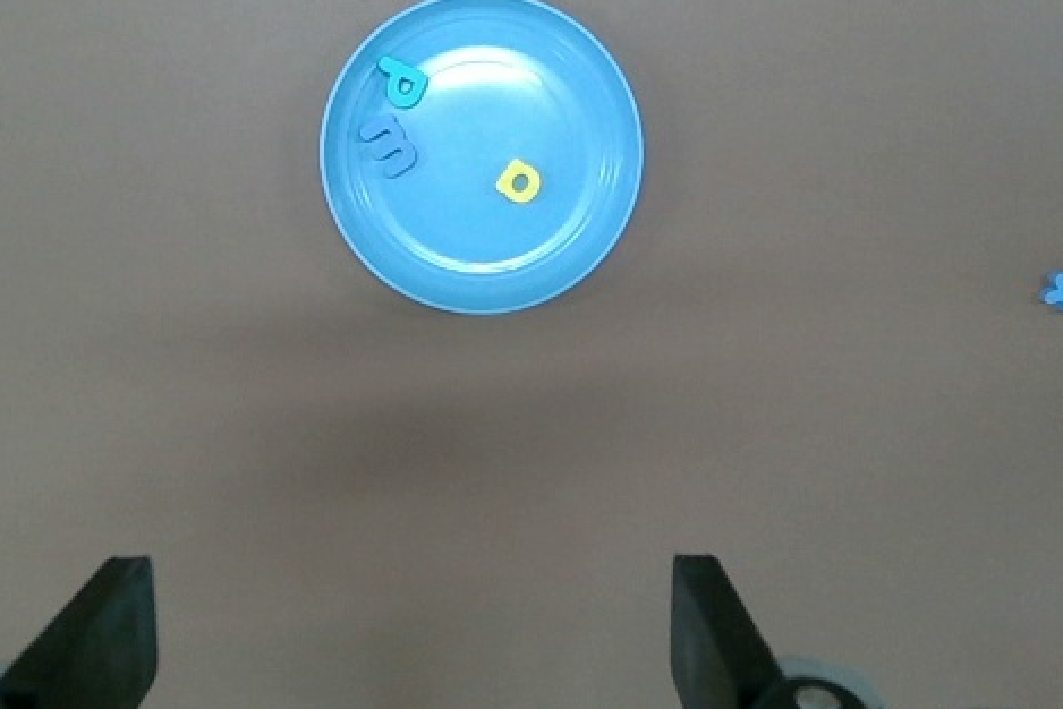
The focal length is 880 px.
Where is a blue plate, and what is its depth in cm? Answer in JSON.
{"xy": [481, 152], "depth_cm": 55.4}
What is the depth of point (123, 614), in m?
0.137
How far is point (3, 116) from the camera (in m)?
0.546
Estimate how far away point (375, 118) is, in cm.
54.4
